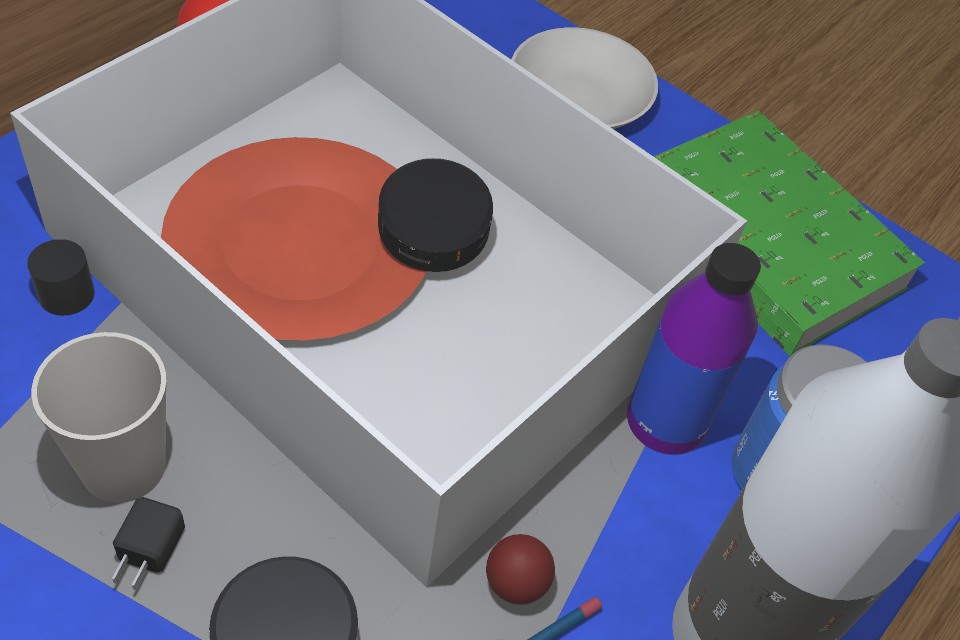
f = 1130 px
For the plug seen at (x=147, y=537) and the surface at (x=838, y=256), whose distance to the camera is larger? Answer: The surface at (x=838, y=256)
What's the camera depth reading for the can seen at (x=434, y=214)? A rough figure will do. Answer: ~83 cm
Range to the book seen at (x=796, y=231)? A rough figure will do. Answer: ~89 cm
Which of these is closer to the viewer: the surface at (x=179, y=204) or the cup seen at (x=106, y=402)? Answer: The cup seen at (x=106, y=402)
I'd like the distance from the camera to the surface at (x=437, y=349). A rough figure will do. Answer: ~82 cm
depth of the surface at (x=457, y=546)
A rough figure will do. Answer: ~71 cm
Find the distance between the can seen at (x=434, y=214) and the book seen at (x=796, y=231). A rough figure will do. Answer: ~29 cm
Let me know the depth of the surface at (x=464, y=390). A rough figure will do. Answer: ~80 cm
